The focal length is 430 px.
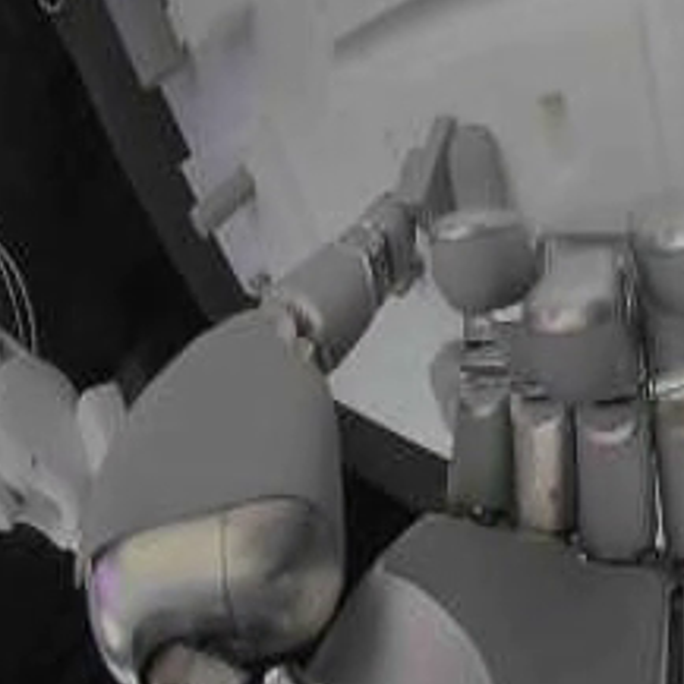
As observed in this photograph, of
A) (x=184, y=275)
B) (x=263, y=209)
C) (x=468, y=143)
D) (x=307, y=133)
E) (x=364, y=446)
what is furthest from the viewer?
(x=184, y=275)

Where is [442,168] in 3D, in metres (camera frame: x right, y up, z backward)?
(0.027, 0.039, -0.113)

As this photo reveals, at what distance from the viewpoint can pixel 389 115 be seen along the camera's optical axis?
13.7 centimetres

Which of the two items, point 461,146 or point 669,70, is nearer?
point 669,70

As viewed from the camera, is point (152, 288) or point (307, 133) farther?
point (152, 288)

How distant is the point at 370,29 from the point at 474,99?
47mm

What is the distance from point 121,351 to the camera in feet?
1.96

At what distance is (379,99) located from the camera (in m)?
0.14

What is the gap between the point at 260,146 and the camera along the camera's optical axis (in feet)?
0.69

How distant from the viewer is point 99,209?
21.62 inches

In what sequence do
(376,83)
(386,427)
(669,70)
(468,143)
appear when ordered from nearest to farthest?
(669,70) → (468,143) → (376,83) → (386,427)

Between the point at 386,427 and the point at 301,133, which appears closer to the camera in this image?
the point at 301,133

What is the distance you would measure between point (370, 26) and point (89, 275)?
22.23 inches

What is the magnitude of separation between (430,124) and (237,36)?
12.0 centimetres

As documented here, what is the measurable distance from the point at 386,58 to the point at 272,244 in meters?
0.14

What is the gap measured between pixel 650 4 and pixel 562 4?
0.072 ft

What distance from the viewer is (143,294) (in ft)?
1.96

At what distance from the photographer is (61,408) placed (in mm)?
304

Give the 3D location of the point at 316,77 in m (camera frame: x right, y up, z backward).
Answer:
(-0.013, 0.085, -0.163)

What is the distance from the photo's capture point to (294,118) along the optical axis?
18.9cm

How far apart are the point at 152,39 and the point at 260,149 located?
3.65 inches

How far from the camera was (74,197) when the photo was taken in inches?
20.98

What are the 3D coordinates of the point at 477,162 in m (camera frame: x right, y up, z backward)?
(0.036, 0.039, -0.107)
